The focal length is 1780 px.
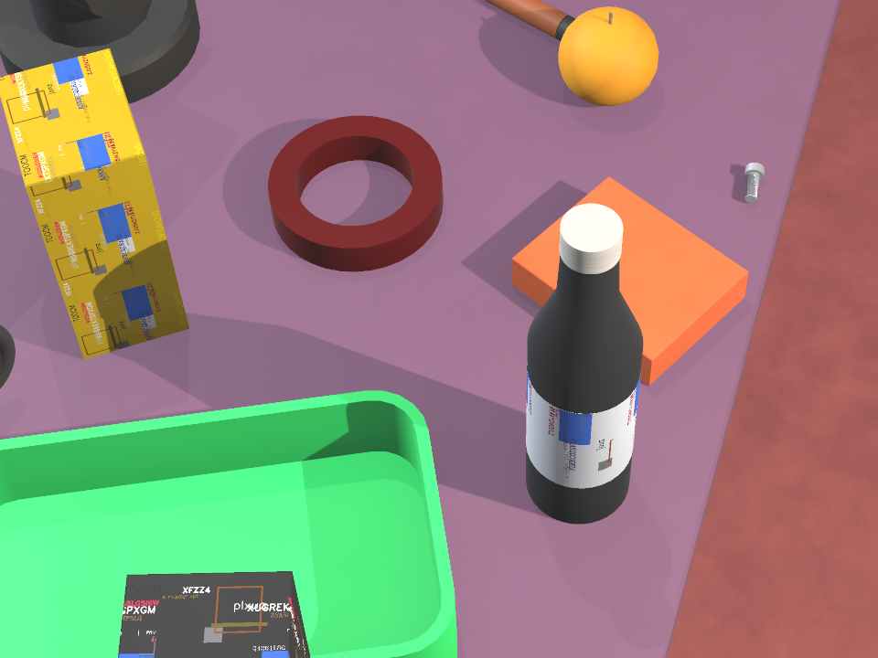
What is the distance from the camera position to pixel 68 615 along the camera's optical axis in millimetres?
989

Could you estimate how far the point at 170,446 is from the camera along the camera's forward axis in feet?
3.32

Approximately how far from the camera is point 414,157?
115.1 centimetres

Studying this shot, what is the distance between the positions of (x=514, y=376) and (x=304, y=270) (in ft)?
0.51

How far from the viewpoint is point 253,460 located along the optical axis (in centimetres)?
103.5

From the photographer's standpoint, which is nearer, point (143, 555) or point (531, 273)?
point (143, 555)

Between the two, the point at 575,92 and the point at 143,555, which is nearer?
the point at 143,555

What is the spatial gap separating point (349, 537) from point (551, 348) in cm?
19.0

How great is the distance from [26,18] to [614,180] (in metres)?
0.42

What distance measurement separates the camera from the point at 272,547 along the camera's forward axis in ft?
3.31

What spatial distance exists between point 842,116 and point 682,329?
121.0 cm

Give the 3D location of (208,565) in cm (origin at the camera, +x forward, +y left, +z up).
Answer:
(100.5, 13.0, -13.3)

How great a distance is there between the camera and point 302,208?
1128 mm

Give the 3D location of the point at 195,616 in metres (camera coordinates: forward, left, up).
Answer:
(0.762, 0.104, -0.123)

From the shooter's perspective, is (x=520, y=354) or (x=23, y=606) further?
(x=520, y=354)

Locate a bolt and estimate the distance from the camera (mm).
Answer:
(753, 180), 1148 mm

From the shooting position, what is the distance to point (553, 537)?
101.1 centimetres

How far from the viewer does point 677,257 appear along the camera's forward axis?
1091 millimetres
